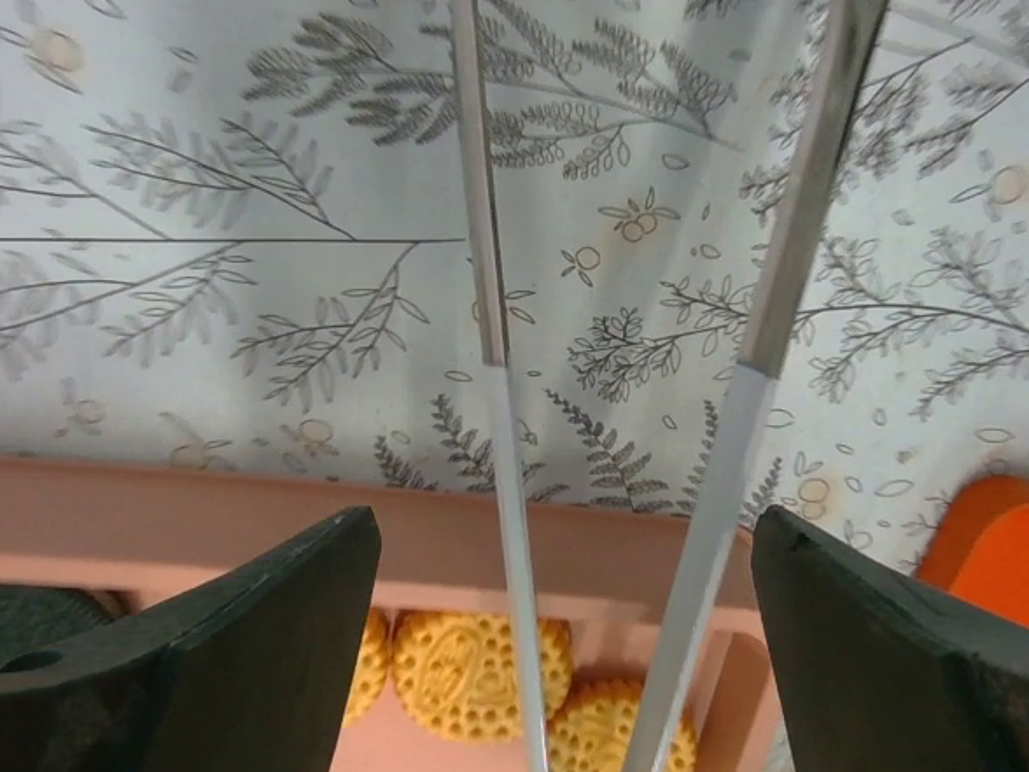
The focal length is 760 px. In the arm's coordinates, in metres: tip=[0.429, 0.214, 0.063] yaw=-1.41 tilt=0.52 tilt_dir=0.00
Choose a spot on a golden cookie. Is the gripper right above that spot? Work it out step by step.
Golden cookie: pixel (452, 646)
Going straight down, the gripper lands at: (544, 420)
Error right in the picture ≈ -0.025 m
Error up in the picture ≈ -0.051 m
Picture right, in the arm's axes = (cos(yaw), sin(yaw)) = (cos(-1.41), sin(-1.41)) = (0.160, -0.987)
Picture up, in the arm's axes = (-sin(yaw), cos(yaw)) = (0.987, 0.160)
Move = error right · picture right + error up · picture up = -0.025 · (0.160, -0.987) + (-0.051) · (0.987, 0.160) = (-0.054, 0.017) m
New position = tip + move = (0.429, 0.214) + (-0.054, 0.017) = (0.375, 0.231) m
Distance to move = √((-0.054)² + 0.017²) = 0.057 m
Lined up (within 0.02 m)? 0.057 ≥ 0.02, so no
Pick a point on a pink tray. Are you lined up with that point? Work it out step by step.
Pink tray: pixel (128, 529)
Going straight down, the gripper lands at: (544, 420)
Error right in the picture ≈ -0.099 m
Error up in the picture ≈ -0.013 m
Picture right, in the arm's axes = (cos(yaw), sin(yaw)) = (cos(-1.41), sin(-1.41)) = (0.160, -0.987)
Picture up, in the arm's axes = (-sin(yaw), cos(yaw)) = (0.987, 0.160)
Move = error right · picture right + error up · picture up = -0.099 · (0.160, -0.987) + (-0.013) · (0.987, 0.160) = (-0.029, 0.096) m
New position = tip + move = (0.429, 0.214) + (-0.029, 0.096) = (0.400, 0.310) m
Distance to move = √((-0.029)² + 0.096²) = 0.100 m
Lined up (within 0.02 m)? 0.100 ≥ 0.02, so no
